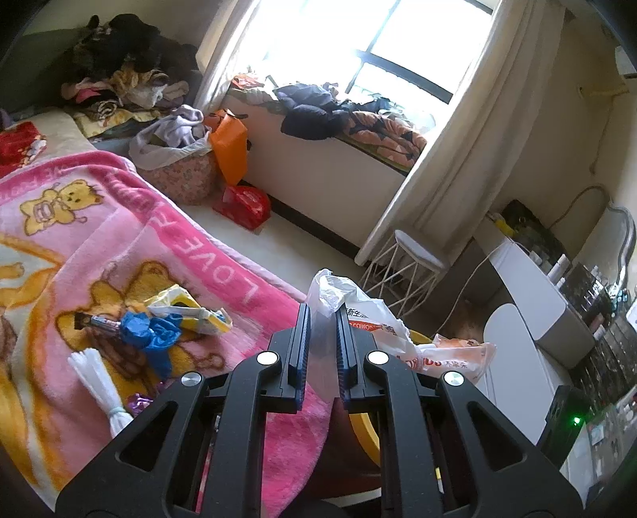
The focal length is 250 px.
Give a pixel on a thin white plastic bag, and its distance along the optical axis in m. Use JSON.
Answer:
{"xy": [358, 303], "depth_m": 0.117}

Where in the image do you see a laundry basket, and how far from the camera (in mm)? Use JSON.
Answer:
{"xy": [179, 175], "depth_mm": 1151}

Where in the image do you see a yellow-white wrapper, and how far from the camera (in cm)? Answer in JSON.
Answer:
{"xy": [187, 311], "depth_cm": 26.7}

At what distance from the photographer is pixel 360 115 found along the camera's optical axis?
4.124 ft

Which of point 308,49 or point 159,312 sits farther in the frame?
point 308,49

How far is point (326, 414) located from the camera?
27.4 cm

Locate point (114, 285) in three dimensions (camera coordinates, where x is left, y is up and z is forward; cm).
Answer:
(27.6, -4.3, 24.4)

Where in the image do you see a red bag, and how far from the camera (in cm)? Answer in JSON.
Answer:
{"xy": [243, 205], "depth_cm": 139.1}

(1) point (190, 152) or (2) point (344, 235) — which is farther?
(2) point (344, 235)

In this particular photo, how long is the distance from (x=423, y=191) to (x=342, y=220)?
0.562m

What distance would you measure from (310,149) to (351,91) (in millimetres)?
921

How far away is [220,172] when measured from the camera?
139.4 cm

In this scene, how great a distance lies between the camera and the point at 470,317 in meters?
1.046

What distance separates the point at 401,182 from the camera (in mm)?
1318

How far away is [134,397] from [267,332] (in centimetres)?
20.2

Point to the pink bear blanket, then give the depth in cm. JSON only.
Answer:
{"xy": [223, 255], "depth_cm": 39.7}

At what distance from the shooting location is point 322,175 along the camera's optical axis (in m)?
1.466

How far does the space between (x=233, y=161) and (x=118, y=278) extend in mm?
1257

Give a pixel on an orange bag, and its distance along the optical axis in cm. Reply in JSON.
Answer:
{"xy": [229, 144], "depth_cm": 124.2}

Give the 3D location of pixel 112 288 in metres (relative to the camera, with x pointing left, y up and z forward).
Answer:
(0.277, -0.047, 0.241)

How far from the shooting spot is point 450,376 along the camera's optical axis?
0.207 ft

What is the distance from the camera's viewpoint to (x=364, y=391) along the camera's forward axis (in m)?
0.066

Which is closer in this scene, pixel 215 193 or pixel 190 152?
pixel 190 152
